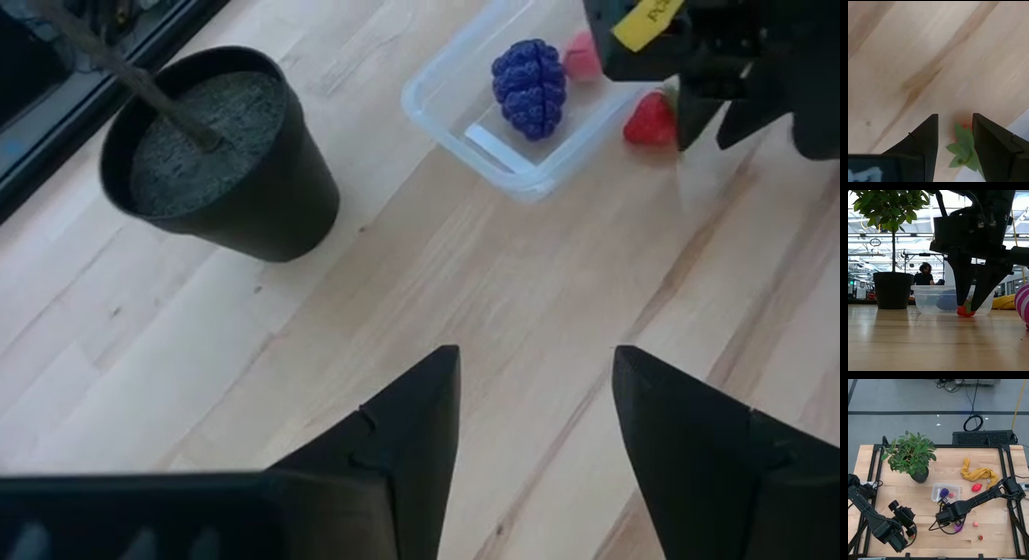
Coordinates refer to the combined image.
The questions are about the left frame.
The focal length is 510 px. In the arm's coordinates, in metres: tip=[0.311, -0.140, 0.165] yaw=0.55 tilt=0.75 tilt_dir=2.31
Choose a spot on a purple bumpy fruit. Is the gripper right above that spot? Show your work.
Purple bumpy fruit: at (529, 84)
Spot straight below the gripper: (570, 440)
Offset right in the image ≈ -0.013 m
Offset up in the image ≈ 0.211 m
Image right, in the arm's axes = (cos(yaw), sin(yaw)) = (cos(0.55), sin(0.55)) = (0.853, 0.523)
Image up, in the arm's axes = (-sin(yaw), cos(yaw)) = (-0.523, 0.853)
Move = offset right × image right + offset up × image up = -0.013 × (0.853, 0.523) + 0.211 × (-0.523, 0.853) = (-0.121, 0.173) m
Target = tip + move = (0.311, -0.140) + (-0.121, 0.173) = (0.190, 0.033) m
Length of the move = √((-0.121)² + 0.173²) = 0.211 m
Lined up (within 0.02 m)? 0.211 ≥ 0.02, so no
